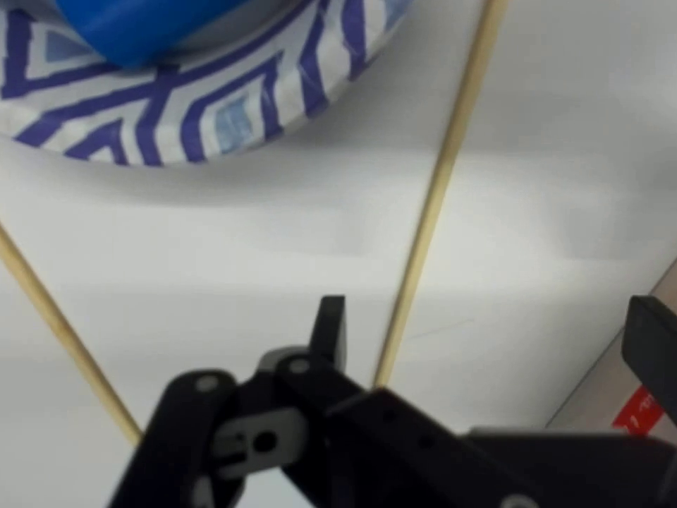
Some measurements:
the surface at [259, 24] distance from lens: 150 mm
depth to the straw @ [441, 180]: 170 mm
the bowl @ [214, 106] z-depth: 133 mm
d(the surface at [597, 156], the straw @ [441, 180]): 52 mm
foreground pick, the surface at [69, 444] vs the surface at [306, 440]: the surface at [306, 440]
range to the surface at [597, 156]: 163 mm
